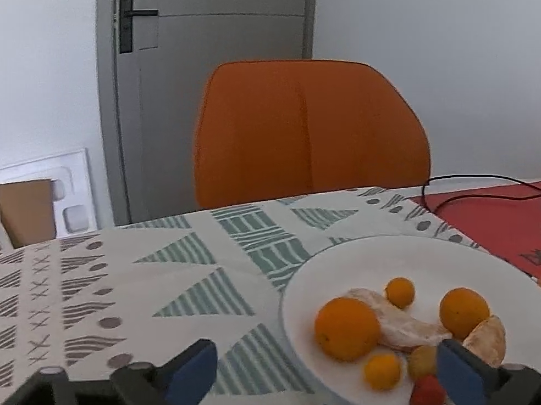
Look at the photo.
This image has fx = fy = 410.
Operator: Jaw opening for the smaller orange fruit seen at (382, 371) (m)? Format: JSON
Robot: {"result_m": 0.023}
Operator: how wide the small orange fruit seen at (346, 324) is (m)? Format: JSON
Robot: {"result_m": 0.040}
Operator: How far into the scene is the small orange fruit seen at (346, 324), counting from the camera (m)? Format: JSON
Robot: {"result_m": 0.254}
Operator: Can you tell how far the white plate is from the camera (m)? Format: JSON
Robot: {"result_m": 0.343}
